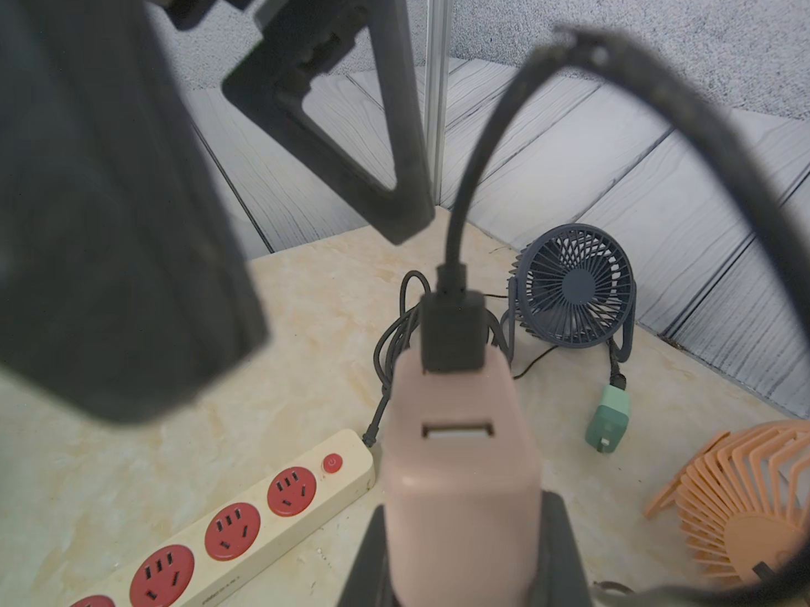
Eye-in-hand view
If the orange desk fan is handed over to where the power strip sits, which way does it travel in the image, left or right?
left
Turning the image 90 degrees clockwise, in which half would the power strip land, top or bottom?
top
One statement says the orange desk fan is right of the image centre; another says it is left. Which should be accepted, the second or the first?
the first
